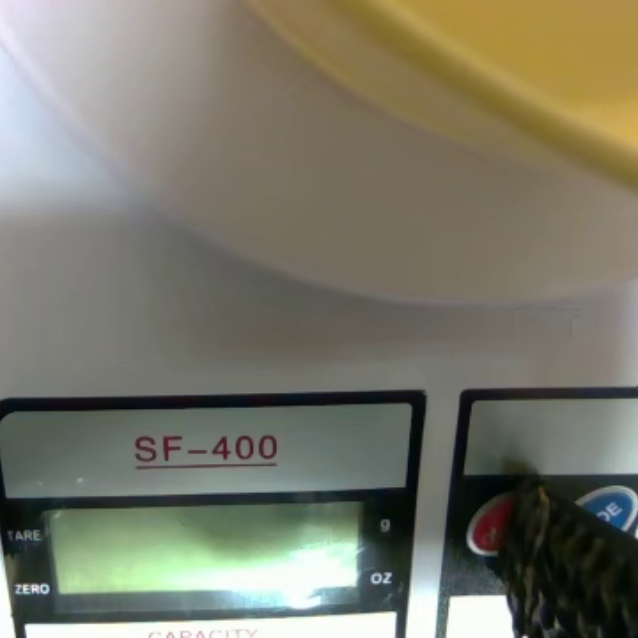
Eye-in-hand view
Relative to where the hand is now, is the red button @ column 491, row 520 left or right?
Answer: right
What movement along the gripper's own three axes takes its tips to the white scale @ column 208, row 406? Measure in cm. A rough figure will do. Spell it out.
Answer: left by zero centimetres / up by two centimetres / forward by zero centimetres
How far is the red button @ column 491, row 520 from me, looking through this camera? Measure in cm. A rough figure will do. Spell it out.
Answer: nine centimetres
